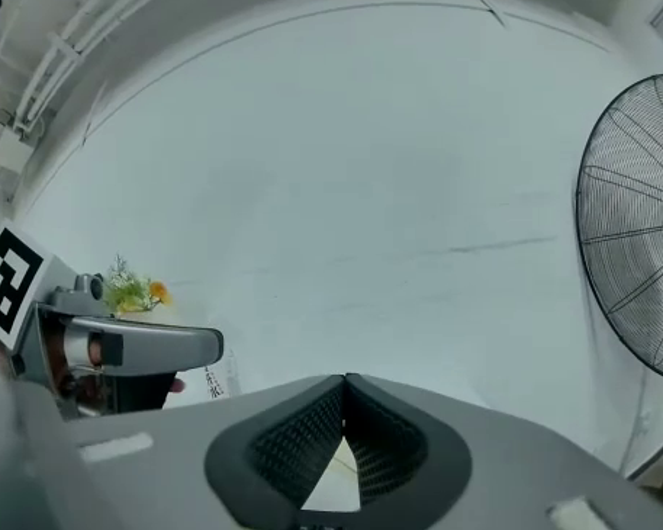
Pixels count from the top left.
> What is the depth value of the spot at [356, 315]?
about 0.466 m
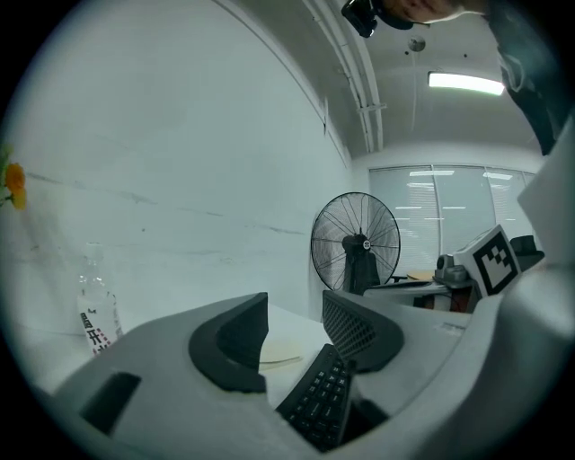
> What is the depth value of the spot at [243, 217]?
about 0.439 m
